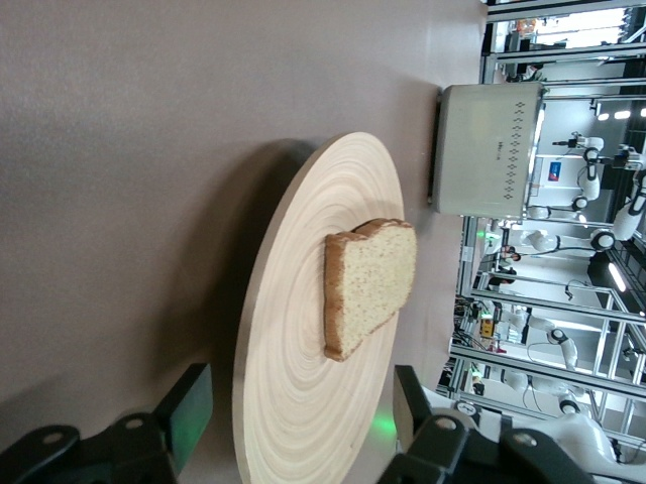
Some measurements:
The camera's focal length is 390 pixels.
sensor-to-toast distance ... 369 millimetres.
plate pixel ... (333, 192)
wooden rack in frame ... No.
